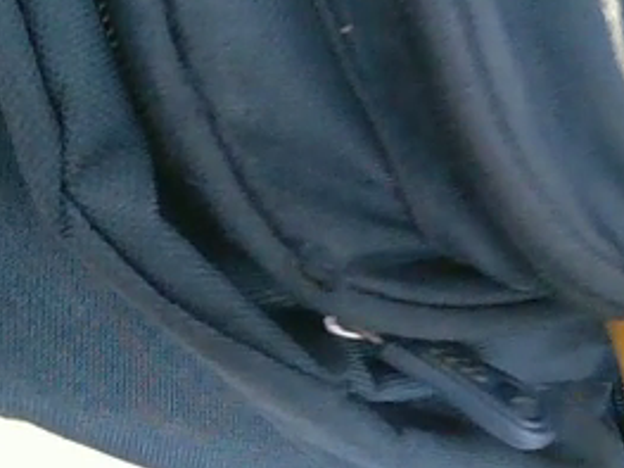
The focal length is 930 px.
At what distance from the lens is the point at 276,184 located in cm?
13.6

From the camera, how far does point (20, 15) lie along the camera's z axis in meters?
0.121

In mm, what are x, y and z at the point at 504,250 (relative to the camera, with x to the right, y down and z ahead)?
(29, 2, 135)

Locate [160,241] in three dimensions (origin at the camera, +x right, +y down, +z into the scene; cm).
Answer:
(-2.1, 0.1, 13.4)

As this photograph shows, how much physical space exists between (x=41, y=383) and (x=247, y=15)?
0.082 metres

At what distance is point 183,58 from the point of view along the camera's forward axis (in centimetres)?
12.5

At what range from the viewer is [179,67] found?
0.126 metres

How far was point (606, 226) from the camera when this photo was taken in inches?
5.31

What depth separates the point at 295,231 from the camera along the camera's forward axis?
0.140m

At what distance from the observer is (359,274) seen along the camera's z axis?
5.65 inches

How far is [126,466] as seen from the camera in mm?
201

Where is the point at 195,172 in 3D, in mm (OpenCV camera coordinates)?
(-16, -9, 133)

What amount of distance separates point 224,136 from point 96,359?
0.058 metres

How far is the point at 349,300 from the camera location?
0.474ft
